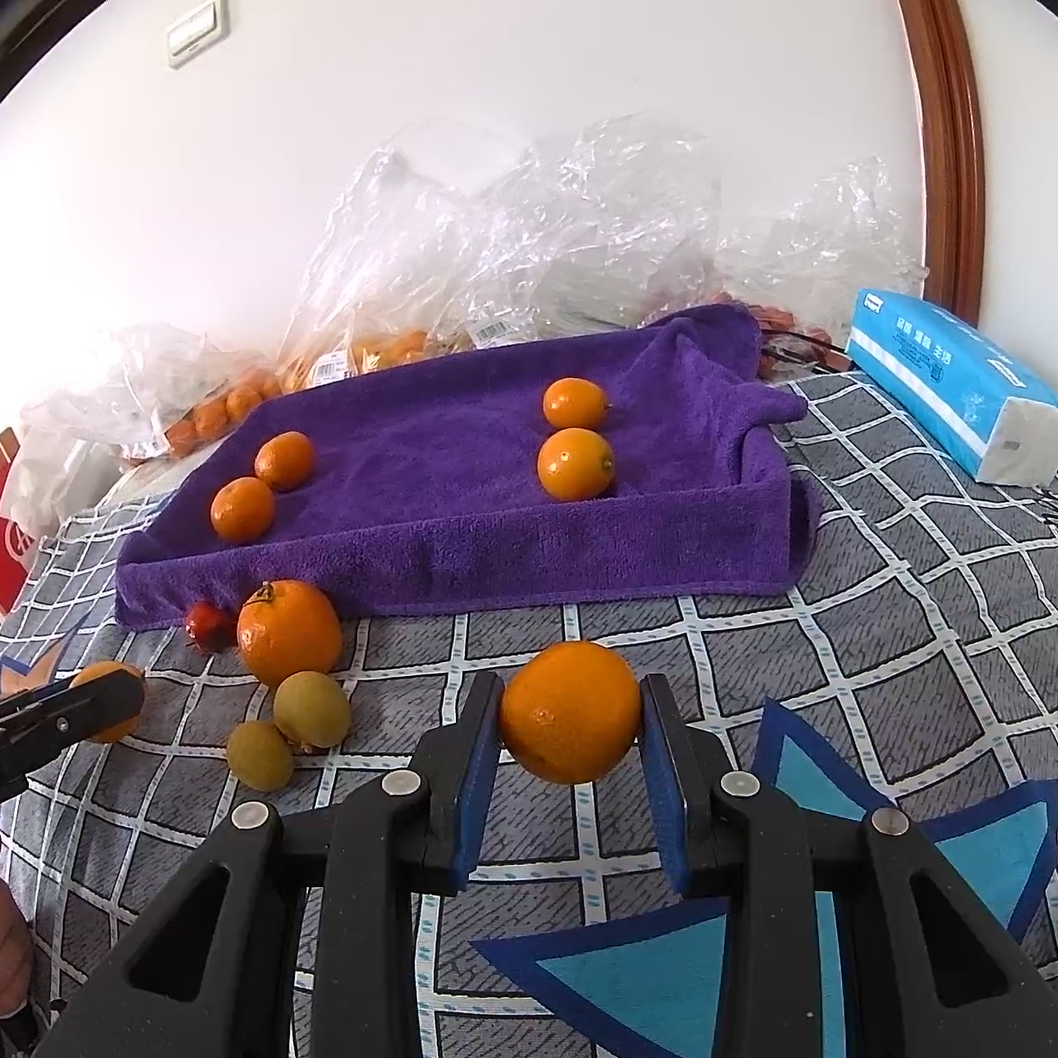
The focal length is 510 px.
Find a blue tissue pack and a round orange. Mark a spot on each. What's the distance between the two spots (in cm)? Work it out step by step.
Blue tissue pack: pixel (964, 387), depth ≈ 19.5 cm
Round orange: pixel (570, 715), depth ≈ 9.8 cm
Offset across the image ≈ 24.1 cm
Depth offset = 19.5 - 9.8 = 9.7 cm
Straight-line distance = √(offset across the image² + depth offset²) = √(24.1² + 9.7²) = 26.0 cm
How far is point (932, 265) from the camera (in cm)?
38.7
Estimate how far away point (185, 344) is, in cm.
35.6
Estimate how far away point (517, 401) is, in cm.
32.9
